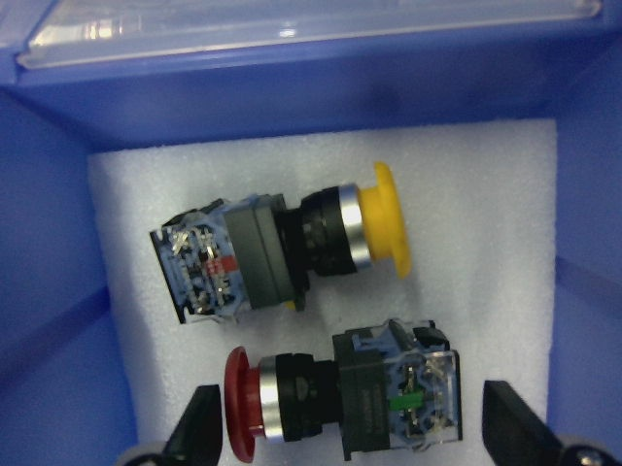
1. To avoid a collision with the bin at [556, 67], should the gripper sidestep left or right?
left
2. If the gripper's fingertips can travel only 200 mm, is the white foam out of reach? Write 1 for yes and 0 for no.
0
3. Which way in the image, up or down, should the robot move the bin at [556, 67] to put it at the white foam?
down
